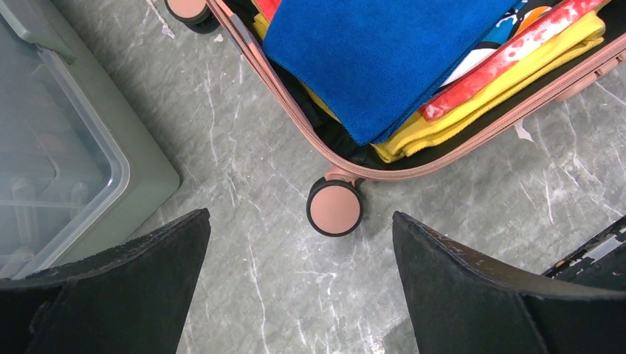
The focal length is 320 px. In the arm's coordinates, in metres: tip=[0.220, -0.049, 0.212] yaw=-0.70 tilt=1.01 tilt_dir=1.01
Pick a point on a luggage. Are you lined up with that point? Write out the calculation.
Luggage: at (335, 199)
Where the gripper would land if lowered straight down: (341, 215)
Gap right in the image ≈ -0.006 m
Gap up in the image ≈ 0.015 m
Image right, in the arm's axes = (cos(yaw), sin(yaw)) = (cos(-0.70), sin(-0.70)) = (0.765, -0.644)
Image up, in the arm's axes = (-sin(yaw), cos(yaw)) = (0.644, 0.765)
Move = gap right × image right + gap up × image up = -0.006 × (0.765, -0.644) + 0.015 × (0.644, 0.765) = (0.005, 0.015) m
Target = tip + move = (0.220, -0.049) + (0.005, 0.015) = (0.225, -0.034) m
Length of the move = √(0.005² + 0.015²) = 0.016 m
Lined up (within 0.02 m)? 0.016 < 0.02, so yes
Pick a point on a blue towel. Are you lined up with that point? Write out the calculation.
Blue towel: at (372, 51)
Where the gripper would land if lowered straight down: (341, 215)
Gap right in the image ≈ 0.032 m
Gap up in the image ≈ 0.124 m
Image right, in the arm's axes = (cos(yaw), sin(yaw)) = (cos(-0.70), sin(-0.70)) = (0.765, -0.644)
Image up, in the arm's axes = (-sin(yaw), cos(yaw)) = (0.644, 0.765)
Move = gap right × image right + gap up × image up = 0.032 × (0.765, -0.644) + 0.124 × (0.644, 0.765) = (0.104, 0.074) m
Target = tip + move = (0.220, -0.049) + (0.104, 0.074) = (0.324, 0.025) m
Length of the move = √(0.104² + 0.074²) = 0.128 m
Lined up (within 0.02 m)? 0.128 ≥ 0.02, so no
